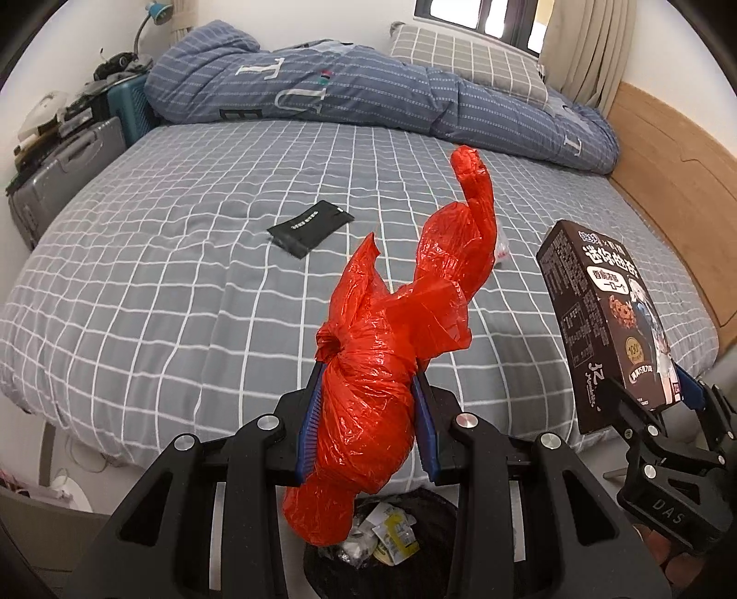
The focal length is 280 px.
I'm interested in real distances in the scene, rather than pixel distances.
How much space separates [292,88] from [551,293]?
33.05 inches

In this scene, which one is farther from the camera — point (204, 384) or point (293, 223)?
point (293, 223)

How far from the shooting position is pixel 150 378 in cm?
21.0

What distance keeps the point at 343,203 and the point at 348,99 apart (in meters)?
0.486

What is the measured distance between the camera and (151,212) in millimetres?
360

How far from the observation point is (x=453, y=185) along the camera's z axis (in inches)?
20.80

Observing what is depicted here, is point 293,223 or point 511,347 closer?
point 511,347

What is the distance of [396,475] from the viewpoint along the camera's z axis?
0.210 meters

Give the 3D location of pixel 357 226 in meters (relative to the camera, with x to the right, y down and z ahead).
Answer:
(-0.012, -0.105, 0.380)

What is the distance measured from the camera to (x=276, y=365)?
0.233m

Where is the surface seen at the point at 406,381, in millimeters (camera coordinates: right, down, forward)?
(15, 28, 98)

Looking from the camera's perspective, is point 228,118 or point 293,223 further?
point 228,118

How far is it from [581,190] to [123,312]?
1260 mm

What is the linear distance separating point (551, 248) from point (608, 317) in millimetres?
76

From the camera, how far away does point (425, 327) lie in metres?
0.110

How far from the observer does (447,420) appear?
3.08 inches

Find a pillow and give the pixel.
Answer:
(465,60)

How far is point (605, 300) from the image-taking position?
12.8 cm
